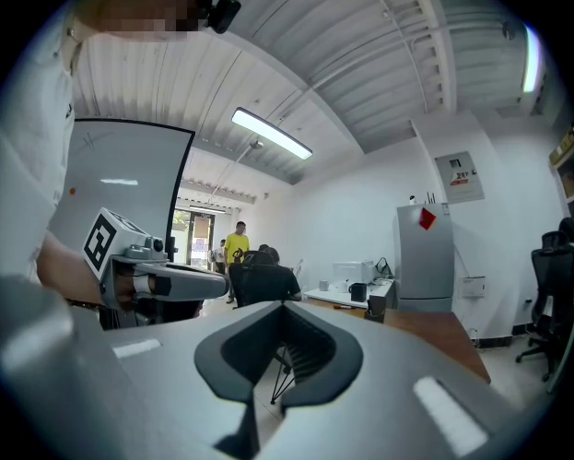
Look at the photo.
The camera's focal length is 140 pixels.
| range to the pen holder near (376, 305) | 0.52 m. |
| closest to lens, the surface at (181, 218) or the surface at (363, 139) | The surface at (363, 139). |
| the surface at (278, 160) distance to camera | 2.60 m. |
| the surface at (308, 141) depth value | 2.06 m. |
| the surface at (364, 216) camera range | 1.94 m. |
